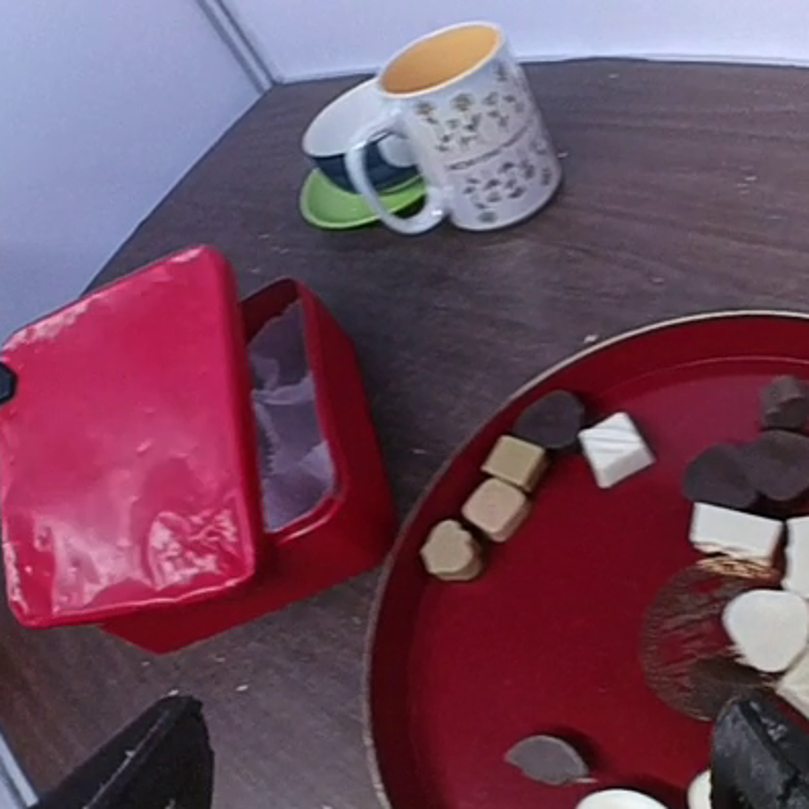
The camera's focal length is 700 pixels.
How far forward is the lid near 123,434, measured from the fingertips along where the gripper points? I need it in cm. Just the number.
=> 22.6
How far forward is the plate near 519,652, measured from the fingertips along where the gripper points? I need it in cm. Just the number.
=> 14.8
Which way should the end effector shift to line up with the plate near 519,652, left or right?
=> right
